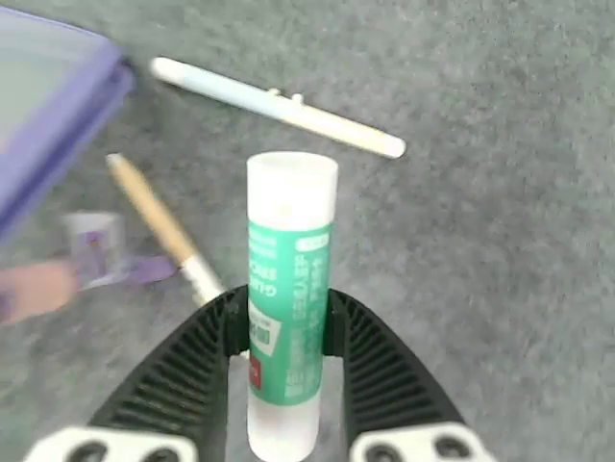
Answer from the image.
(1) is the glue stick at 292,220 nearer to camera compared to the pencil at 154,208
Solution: Yep
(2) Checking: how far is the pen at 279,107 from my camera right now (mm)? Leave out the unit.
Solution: 245
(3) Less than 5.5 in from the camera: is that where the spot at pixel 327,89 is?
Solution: Nope
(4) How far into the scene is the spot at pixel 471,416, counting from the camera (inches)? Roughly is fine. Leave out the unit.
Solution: 11
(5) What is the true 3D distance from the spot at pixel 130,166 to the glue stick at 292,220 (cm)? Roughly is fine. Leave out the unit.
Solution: 17
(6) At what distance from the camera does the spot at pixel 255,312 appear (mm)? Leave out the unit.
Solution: 115
